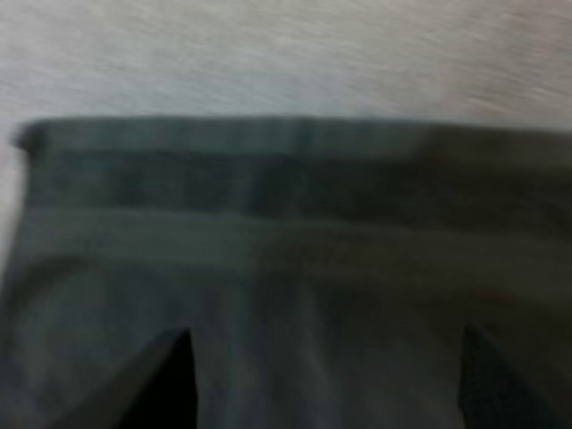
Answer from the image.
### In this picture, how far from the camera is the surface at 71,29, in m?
0.286 metres

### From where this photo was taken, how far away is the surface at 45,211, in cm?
27.8 centimetres

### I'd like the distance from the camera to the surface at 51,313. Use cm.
26.6 centimetres

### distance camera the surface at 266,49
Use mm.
256 millimetres

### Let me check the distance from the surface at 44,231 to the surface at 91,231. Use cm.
2.8 centimetres

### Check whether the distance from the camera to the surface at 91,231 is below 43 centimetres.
yes

